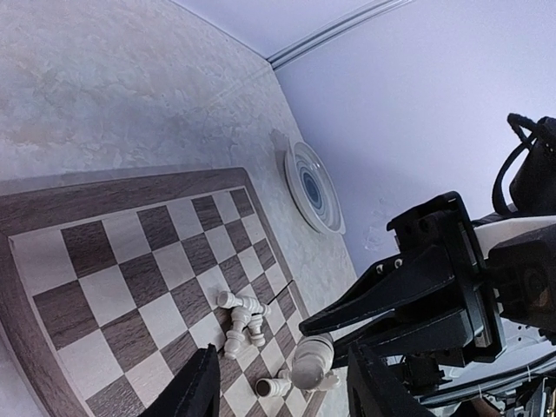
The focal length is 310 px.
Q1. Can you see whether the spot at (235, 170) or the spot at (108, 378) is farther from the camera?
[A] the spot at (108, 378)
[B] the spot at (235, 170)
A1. [B]

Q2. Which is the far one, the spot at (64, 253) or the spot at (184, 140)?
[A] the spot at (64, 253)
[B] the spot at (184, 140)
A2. [B]

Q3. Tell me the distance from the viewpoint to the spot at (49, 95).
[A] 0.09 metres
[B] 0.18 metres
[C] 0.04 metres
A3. [B]

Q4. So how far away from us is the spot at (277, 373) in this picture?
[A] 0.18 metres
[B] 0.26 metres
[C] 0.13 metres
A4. [B]

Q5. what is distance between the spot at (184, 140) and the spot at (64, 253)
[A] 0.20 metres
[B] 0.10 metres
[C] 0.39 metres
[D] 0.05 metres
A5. [A]

